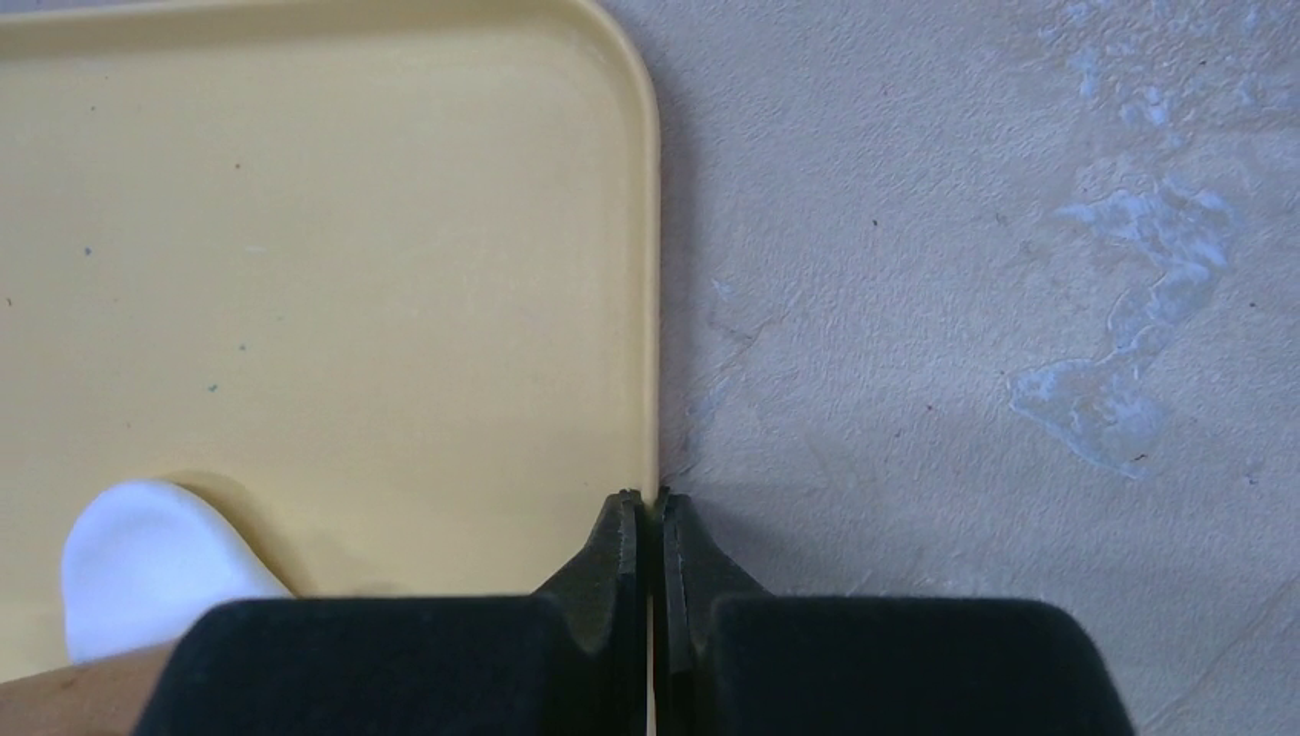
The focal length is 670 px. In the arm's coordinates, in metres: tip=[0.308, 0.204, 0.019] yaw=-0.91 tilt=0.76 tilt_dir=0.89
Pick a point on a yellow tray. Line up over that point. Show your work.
Yellow tray: pixel (331, 184)
Going straight down, the gripper lands at: (658, 489)
Offset right in the picture ≈ -0.079 m
Offset up in the picture ≈ 0.071 m
Picture right, in the arm's axes = (cos(yaw), sin(yaw)) = (cos(-0.91), sin(-0.91)) = (0.614, -0.790)
Picture up, in the arm's axes = (-sin(yaw), cos(yaw)) = (0.790, 0.614)
Move = offset right · picture right + offset up · picture up = -0.079 · (0.614, -0.790) + 0.071 · (0.790, 0.614) = (0.008, 0.106) m
New position = tip + move = (0.308, 0.204) + (0.008, 0.106) = (0.316, 0.310) m
Length of the move = √(0.008² + 0.106²) = 0.106 m
Lined up before moving (within 0.02 m)? 0.106 ≥ 0.02, so no
